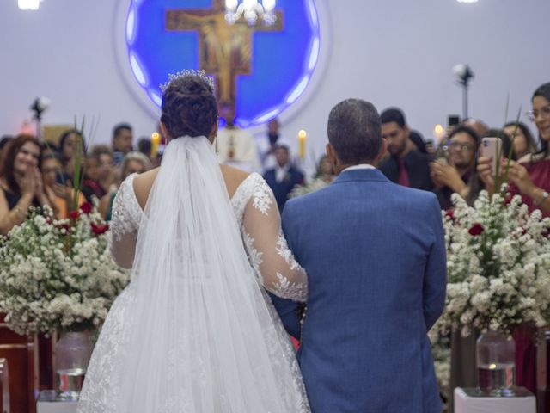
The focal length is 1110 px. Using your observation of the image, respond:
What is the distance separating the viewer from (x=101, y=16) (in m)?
14.5

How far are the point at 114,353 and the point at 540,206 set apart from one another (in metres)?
2.69

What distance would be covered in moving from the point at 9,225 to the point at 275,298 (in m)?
2.97

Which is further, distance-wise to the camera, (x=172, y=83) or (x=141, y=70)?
(x=141, y=70)

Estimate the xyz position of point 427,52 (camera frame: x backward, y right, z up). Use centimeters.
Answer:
(-1460, 201, 204)

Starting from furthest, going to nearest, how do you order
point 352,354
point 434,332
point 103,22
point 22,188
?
point 103,22, point 22,188, point 434,332, point 352,354

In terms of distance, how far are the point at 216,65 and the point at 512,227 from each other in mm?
9910

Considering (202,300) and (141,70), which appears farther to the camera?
(141,70)

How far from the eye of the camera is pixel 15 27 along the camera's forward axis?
47.4 feet

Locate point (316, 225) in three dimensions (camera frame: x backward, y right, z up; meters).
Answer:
(-3.78, 0.14, -0.07)

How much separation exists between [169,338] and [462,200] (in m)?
1.71

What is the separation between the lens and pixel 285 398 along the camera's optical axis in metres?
3.80

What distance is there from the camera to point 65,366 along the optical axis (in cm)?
495

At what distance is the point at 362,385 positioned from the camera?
12.1 feet

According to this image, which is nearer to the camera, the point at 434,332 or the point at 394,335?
the point at 394,335

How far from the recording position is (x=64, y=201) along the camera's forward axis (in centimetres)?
779

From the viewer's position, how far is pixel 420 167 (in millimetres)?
7707

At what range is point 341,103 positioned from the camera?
3.80 m

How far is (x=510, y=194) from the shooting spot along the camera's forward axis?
516 centimetres

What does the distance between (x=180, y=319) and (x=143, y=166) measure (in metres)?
4.55

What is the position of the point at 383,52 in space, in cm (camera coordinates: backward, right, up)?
(-1466, 144, 205)

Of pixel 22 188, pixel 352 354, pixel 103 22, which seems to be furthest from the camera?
pixel 103 22

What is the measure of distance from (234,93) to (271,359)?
35.3 feet
